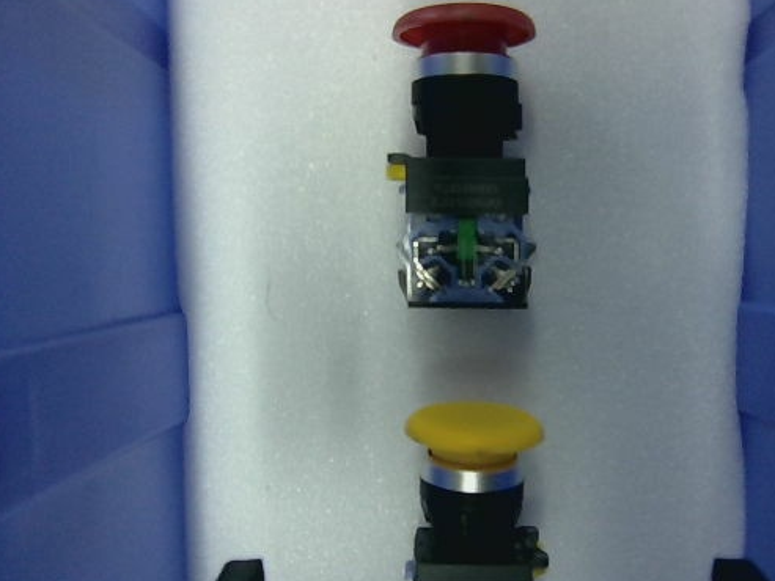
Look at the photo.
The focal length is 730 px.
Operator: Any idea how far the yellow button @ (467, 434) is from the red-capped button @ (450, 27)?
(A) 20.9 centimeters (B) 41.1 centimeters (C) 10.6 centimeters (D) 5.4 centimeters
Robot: C
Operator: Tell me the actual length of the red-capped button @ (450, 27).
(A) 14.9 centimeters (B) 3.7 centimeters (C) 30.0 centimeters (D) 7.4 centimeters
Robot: B
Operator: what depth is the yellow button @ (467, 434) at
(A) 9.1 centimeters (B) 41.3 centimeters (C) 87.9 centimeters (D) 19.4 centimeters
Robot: D
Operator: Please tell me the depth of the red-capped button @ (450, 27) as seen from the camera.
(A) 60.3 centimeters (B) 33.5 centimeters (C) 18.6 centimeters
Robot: C
